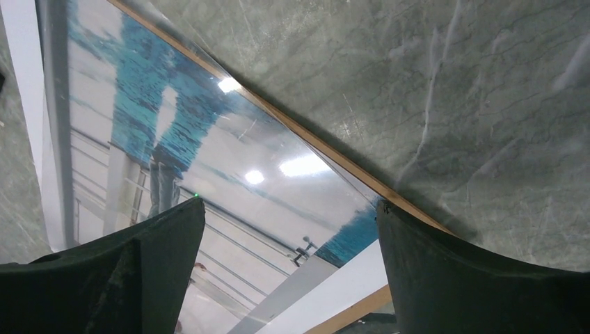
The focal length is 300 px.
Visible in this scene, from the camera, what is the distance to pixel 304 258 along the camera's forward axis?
0.701 ft

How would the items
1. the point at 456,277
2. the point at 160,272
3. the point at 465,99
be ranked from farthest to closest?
the point at 465,99, the point at 160,272, the point at 456,277

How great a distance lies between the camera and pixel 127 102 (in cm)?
19.6

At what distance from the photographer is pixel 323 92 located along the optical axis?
14.6cm

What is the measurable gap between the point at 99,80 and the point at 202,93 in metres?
0.081

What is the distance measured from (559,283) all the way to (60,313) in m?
0.089

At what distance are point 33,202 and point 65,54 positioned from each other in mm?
257

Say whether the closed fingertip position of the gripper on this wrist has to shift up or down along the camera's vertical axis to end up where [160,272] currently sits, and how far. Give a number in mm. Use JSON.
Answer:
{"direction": "down", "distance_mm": 17}

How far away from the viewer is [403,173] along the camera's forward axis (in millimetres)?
153

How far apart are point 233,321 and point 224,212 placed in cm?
15.2

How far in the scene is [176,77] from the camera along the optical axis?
170 mm

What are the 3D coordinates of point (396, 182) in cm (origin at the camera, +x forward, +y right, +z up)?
(15.7, 5.0, -0.9)

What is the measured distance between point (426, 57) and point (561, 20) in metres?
0.043

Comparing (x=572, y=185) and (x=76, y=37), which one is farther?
(x=76, y=37)

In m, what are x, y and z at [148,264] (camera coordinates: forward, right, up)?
(0.094, -0.048, -0.031)

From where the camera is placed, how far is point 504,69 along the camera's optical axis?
0.374 feet

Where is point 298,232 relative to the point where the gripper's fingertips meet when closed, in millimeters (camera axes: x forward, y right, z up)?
(52, 5, -26)

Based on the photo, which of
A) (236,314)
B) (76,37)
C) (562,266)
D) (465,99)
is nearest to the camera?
(465,99)

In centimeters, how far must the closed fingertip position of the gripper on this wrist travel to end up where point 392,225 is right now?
5.2

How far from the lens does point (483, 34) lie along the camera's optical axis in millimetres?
111

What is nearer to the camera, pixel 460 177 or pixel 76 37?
pixel 460 177

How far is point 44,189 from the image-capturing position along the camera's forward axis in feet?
1.035

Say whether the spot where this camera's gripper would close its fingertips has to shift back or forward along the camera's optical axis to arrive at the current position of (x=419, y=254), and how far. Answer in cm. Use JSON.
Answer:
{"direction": "back", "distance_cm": 5.6}

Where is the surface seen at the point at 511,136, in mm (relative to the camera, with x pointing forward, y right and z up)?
(125, 88, 12)

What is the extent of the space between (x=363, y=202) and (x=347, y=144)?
0.035 meters

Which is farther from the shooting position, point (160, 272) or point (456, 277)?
point (160, 272)

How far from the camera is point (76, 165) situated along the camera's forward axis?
0.865 feet
